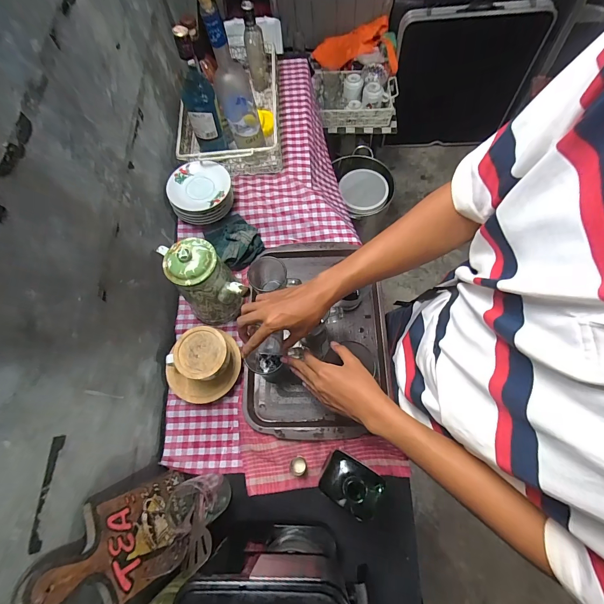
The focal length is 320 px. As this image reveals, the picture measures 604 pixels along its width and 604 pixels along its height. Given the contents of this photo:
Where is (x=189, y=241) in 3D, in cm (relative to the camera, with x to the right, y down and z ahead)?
(-20.7, -11.1, 58.3)

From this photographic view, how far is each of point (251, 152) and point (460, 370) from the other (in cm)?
67.6

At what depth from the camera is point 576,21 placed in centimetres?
121.8

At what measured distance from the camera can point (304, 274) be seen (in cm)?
78.6

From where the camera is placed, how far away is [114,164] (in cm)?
57.7

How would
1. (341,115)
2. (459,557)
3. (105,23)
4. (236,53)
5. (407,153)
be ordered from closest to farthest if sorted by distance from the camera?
1. (105,23)
2. (236,53)
3. (459,557)
4. (341,115)
5. (407,153)

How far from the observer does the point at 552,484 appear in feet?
0.77

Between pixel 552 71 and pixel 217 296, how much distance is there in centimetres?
166.2

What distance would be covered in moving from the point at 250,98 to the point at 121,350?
0.59m

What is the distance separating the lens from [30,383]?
1.239 ft

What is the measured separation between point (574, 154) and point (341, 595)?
464mm

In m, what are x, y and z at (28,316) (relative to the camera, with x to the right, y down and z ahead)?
(-0.331, 0.017, 0.383)

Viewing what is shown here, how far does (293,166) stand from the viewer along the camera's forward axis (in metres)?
0.85

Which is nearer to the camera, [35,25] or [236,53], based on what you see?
[35,25]

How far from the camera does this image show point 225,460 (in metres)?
0.63

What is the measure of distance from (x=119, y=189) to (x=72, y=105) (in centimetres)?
13.7

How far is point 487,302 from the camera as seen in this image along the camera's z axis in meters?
0.31

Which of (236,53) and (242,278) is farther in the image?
(236,53)

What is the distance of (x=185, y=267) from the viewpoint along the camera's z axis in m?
0.56

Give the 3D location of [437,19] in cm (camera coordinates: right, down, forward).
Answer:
(57.6, -119.8, 134.0)

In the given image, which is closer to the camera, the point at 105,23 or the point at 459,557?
the point at 105,23

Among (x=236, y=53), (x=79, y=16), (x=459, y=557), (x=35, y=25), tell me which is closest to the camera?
(x=35, y=25)

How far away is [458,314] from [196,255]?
432mm
